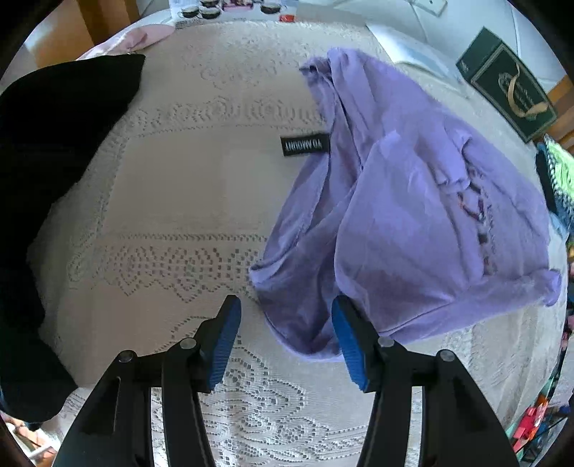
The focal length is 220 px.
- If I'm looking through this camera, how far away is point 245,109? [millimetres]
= 192
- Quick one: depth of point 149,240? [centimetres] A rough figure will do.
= 16
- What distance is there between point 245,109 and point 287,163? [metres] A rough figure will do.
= 0.08
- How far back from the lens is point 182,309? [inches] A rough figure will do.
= 6
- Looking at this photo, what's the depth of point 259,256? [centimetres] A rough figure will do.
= 16
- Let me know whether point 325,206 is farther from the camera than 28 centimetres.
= No.
